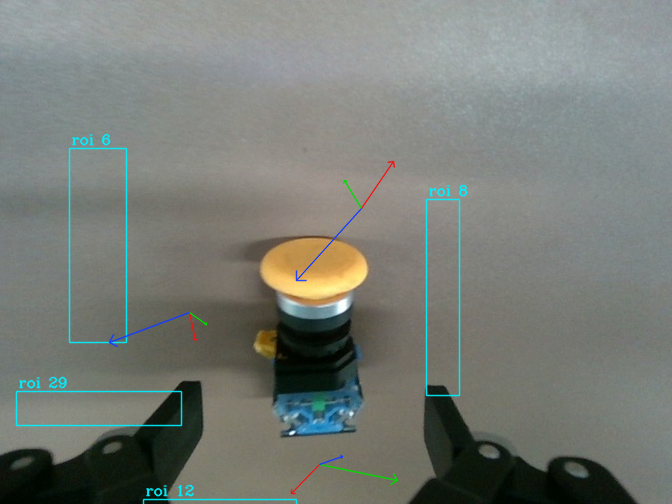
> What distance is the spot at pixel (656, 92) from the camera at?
about 15.7 cm
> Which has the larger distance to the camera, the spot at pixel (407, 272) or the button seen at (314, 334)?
the spot at pixel (407, 272)
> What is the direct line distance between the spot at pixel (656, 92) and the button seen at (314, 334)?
about 16.2 cm
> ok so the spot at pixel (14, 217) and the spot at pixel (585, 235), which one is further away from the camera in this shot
the spot at pixel (585, 235)
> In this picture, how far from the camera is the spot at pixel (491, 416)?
about 21.6 cm
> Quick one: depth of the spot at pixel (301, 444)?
about 21.1 cm
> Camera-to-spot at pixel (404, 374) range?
about 19.9 cm
